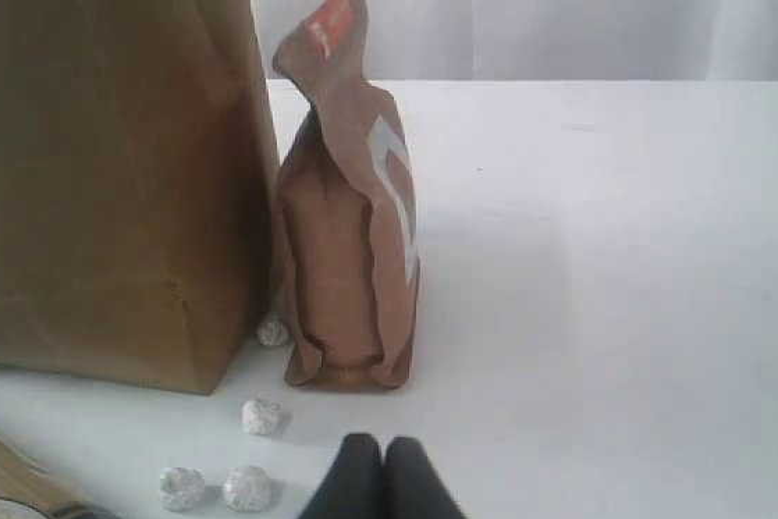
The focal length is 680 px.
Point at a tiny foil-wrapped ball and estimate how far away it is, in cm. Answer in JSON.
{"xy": [248, 486], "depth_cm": 30.9}
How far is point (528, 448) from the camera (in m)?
0.334
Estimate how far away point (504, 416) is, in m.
0.352
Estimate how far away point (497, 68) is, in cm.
81.4
